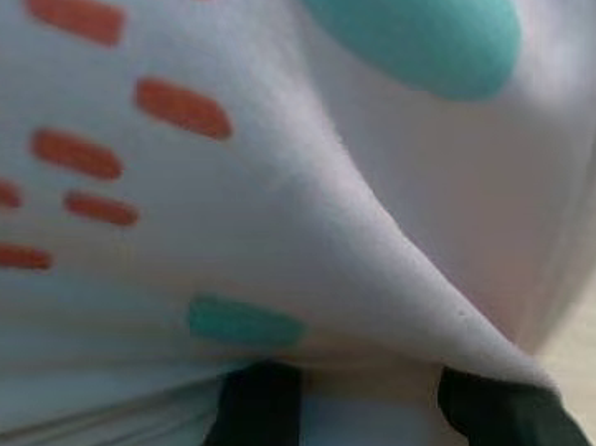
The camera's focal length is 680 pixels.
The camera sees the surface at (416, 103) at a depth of 7 centimeters.
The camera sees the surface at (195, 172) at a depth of 6 centimeters.
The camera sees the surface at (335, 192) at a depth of 6 centimeters.
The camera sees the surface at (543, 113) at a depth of 7 centimeters.
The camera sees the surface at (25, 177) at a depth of 6 centimeters.
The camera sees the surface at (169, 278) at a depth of 7 centimeters.
